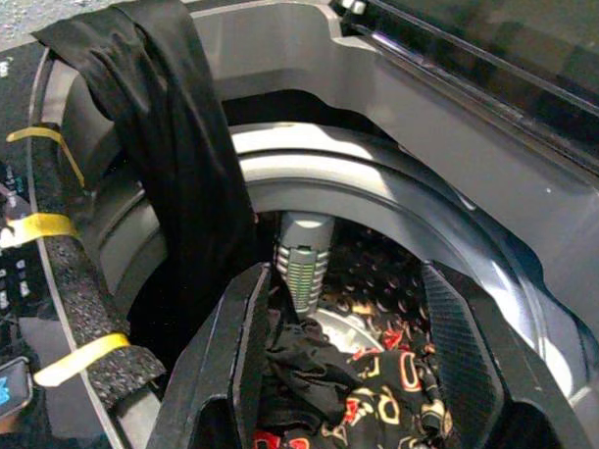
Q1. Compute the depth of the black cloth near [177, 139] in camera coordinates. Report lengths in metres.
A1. about 0.347 metres

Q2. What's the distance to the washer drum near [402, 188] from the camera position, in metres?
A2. about 0.442 metres

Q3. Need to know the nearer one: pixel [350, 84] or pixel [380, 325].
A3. pixel [350, 84]

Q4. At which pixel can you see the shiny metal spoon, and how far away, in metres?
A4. no shiny metal spoon in this image

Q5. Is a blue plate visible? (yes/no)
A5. no

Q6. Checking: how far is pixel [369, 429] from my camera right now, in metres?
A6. about 0.495 metres

